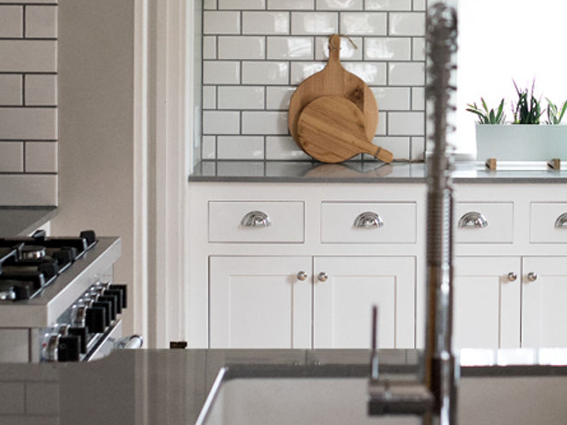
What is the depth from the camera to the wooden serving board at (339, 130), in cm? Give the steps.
Edge pixels: (303, 151), (389, 151)
True size across the view ≈ 29.5 cm
Size in the image = 389 - 303 = 86 px
Focal length ≈ 1160 px
Depth = focal length * true size / size in the image = 1160 * 29.5 / 86 = 397.9 cm
